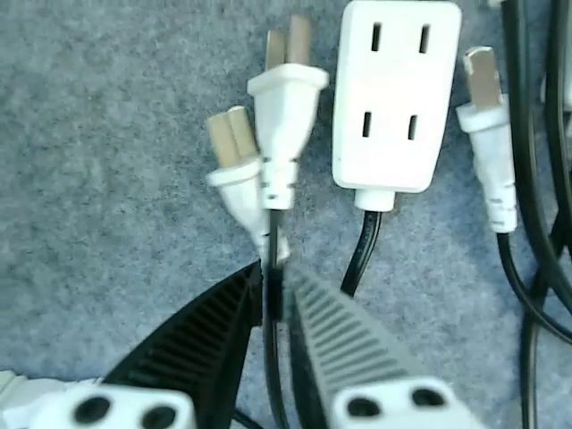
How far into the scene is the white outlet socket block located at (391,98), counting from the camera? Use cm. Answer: 10.3 cm
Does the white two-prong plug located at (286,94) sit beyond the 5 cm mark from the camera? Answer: yes
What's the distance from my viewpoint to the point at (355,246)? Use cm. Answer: 13.7 cm
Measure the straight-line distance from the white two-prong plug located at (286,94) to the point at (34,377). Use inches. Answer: 6.2 in
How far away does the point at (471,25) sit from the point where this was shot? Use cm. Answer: 11.4 cm
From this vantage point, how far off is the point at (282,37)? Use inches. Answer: 4.7 in
